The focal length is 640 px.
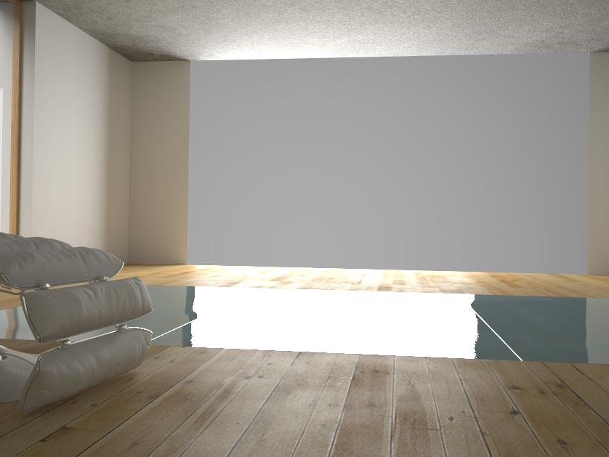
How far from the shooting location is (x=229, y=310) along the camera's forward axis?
11.7ft

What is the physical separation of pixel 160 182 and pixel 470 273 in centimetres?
377

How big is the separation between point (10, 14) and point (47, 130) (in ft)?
3.41

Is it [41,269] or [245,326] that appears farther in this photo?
[245,326]

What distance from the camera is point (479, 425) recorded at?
5.07 feet

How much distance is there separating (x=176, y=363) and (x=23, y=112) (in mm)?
4378

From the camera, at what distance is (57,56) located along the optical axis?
240 inches

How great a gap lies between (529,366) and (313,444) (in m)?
1.12

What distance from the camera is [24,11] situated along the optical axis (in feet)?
18.8

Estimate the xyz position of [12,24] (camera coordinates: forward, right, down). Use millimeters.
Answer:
(5642, -2559, -1791)

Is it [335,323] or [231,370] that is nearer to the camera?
[231,370]

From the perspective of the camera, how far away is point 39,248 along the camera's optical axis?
195 cm

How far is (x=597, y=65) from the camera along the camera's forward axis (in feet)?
23.2

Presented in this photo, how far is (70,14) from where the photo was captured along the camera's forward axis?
6070 millimetres

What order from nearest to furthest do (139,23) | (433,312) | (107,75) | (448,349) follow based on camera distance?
1. (448,349)
2. (433,312)
3. (139,23)
4. (107,75)

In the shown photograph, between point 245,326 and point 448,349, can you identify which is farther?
point 245,326

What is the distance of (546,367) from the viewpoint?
7.23 feet

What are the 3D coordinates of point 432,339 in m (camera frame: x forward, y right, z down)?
(2.74, 0.54, 0.47)

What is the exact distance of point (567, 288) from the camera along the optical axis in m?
5.35

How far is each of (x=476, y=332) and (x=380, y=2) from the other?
11.9ft

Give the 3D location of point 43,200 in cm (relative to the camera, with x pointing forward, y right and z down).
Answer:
(591, -239, -25)

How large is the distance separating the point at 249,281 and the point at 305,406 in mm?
3848

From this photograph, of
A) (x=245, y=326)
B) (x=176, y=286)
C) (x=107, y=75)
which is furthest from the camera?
(x=107, y=75)
